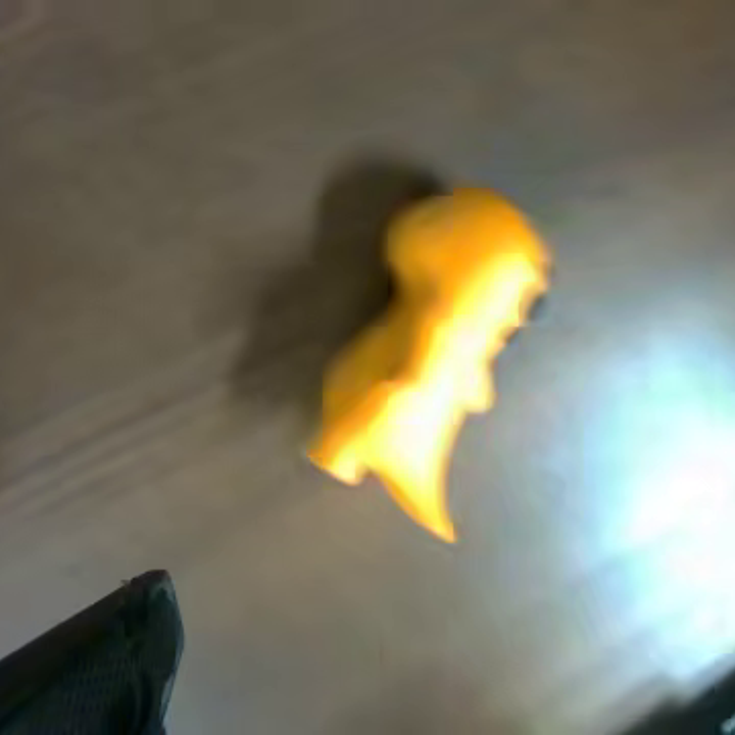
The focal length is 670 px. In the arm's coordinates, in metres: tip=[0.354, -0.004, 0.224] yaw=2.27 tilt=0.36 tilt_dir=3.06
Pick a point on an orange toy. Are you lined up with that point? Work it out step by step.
Orange toy: at (409, 380)
Spot straight below the gripper: (324, 355)
Gap right in the image ~ 0.032 m
Gap up in the image ~ -0.005 m
Image right, in the arm's axes = (cos(yaw), sin(yaw)) = (cos(2.27), sin(2.27)) = (-0.644, 0.765)
Image up, in the arm's axes = (-sin(yaw), cos(yaw)) = (-0.765, -0.644)
Move = gap right * image right + gap up * image up = 0.032 * (-0.644, 0.765) + (-0.005) * (-0.765, -0.644) = (-0.017, 0.028) m
New position = tip + move = (0.354, -0.004) + (-0.017, 0.028) = (0.337, 0.024) m
Distance to move = sqrt((-0.017)**2 + 0.028**2) = 0.033 m
Lined up (within 0.02 m)? 0.033 >= 0.02, so no
